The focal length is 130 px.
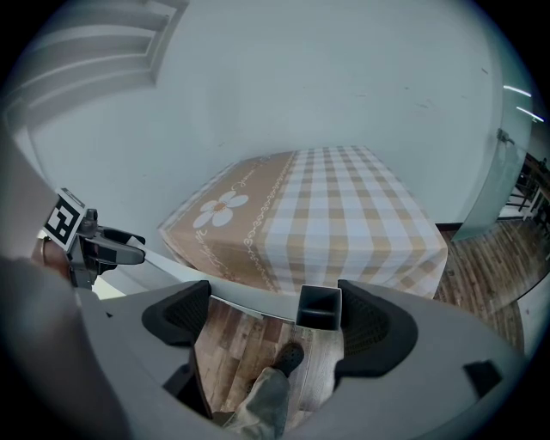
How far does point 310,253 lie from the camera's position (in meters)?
0.212

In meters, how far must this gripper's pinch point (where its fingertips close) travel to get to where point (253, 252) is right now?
0.154

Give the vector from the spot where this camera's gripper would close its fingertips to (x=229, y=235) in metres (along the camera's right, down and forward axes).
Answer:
(-0.088, -0.017, 0.167)

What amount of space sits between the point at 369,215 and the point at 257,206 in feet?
0.821

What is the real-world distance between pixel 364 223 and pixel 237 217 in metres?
0.273

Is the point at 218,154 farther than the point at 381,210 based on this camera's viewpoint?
Yes

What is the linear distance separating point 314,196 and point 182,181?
1.064 metres

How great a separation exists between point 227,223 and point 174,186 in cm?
88.4

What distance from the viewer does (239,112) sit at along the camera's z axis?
623 mm

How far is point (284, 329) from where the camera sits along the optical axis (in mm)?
661

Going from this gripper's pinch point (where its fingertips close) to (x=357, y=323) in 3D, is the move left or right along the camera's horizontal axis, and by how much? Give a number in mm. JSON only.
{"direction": "right", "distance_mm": 60}

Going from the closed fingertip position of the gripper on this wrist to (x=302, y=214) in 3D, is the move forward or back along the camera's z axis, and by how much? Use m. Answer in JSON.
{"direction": "forward", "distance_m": 0.160}

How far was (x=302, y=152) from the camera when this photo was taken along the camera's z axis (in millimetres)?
589

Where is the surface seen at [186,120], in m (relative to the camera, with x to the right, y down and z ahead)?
(-0.617, -0.706, 0.702)

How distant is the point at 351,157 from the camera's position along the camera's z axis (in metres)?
0.437

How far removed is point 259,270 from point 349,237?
8.53 inches

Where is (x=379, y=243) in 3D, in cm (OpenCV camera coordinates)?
(16.9, 3.9, 17.4)

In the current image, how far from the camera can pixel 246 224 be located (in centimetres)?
28.6

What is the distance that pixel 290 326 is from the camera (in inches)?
26.22

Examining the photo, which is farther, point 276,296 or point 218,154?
point 218,154

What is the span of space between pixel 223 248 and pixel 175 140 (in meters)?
1.090

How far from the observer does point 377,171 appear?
1.079 feet

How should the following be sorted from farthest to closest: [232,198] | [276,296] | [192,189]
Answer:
[192,189] > [232,198] > [276,296]

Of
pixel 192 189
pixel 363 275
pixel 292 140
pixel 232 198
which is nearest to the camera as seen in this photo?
pixel 363 275

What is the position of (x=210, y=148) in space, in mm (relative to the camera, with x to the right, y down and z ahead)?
(-453, -511, 821)
